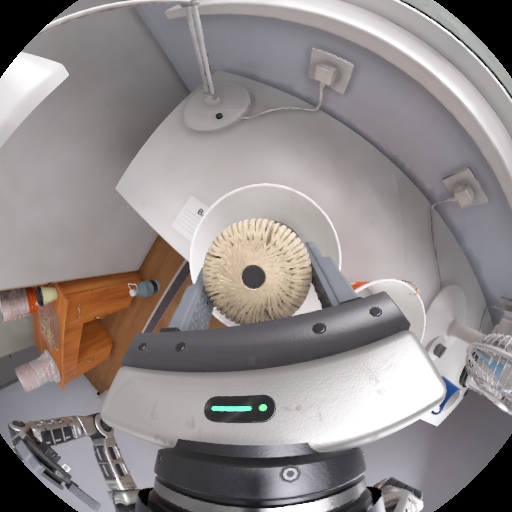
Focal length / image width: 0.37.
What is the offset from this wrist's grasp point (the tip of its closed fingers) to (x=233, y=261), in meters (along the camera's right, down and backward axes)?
(-0.016, -0.003, 0.043)

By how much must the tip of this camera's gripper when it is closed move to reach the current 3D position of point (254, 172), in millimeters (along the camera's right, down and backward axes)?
(-5, -169, -189)

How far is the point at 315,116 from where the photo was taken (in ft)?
1.057

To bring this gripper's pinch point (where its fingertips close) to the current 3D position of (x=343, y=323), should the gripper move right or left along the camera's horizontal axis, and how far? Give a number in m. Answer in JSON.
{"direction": "right", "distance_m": 0.026}

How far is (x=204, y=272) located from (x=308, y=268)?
64 mm

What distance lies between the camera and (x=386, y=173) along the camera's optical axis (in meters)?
0.308

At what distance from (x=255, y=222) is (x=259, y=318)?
5.8 cm

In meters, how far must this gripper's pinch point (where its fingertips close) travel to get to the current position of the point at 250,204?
0.128

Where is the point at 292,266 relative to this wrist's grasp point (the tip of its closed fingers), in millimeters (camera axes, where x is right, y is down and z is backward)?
(18, 0, 47)

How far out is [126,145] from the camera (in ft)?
1.773

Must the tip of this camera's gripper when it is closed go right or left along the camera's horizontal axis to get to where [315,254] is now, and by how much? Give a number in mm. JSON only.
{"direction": "right", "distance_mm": 38}

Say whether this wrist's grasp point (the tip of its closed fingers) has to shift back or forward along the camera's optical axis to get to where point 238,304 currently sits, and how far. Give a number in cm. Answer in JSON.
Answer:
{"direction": "back", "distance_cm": 4.3}

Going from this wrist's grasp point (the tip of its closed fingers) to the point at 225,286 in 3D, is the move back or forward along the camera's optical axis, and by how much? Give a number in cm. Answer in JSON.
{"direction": "back", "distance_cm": 4.2}

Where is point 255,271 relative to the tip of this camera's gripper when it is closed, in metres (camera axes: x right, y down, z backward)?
(-0.003, 0.003, 0.044)

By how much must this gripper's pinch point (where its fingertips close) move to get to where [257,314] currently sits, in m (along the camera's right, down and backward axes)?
(-0.002, 0.029, 0.044)

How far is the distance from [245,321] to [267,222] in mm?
62

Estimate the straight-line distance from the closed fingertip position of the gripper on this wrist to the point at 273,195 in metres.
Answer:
0.113

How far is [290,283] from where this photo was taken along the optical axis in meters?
0.106

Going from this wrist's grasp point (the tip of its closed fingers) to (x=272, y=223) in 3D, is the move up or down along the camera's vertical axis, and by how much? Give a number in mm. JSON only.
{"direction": "up", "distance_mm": 26}

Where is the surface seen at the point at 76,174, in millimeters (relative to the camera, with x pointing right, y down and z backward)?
(-655, -297, -414)
